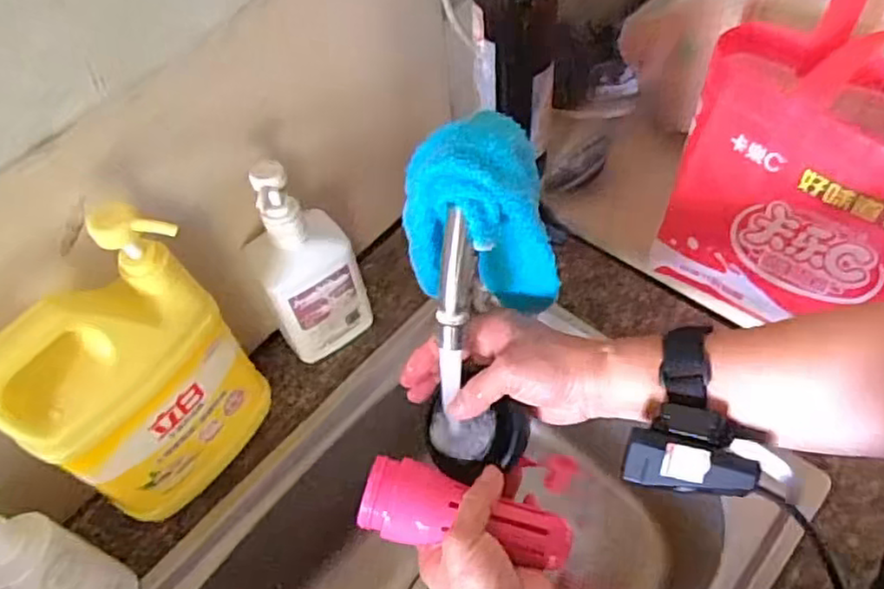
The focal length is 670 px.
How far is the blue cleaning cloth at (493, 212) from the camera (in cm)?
40.9
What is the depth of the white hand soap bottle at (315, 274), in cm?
54.9
